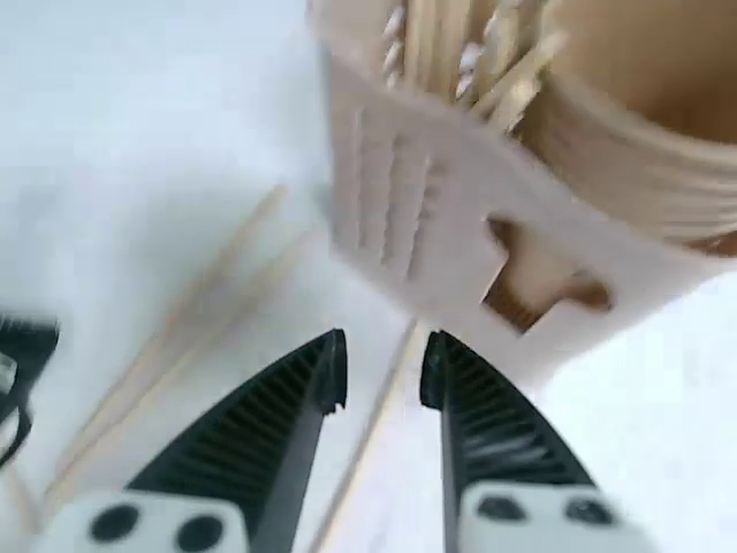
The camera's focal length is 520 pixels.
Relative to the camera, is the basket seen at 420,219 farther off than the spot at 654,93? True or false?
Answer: True
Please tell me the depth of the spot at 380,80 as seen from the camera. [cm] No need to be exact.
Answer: 15 cm
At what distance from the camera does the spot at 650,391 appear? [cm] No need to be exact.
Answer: 27 cm
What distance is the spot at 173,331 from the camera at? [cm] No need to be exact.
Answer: 27 cm
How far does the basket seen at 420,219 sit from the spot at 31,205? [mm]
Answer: 243 mm
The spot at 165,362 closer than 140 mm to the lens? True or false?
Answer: False
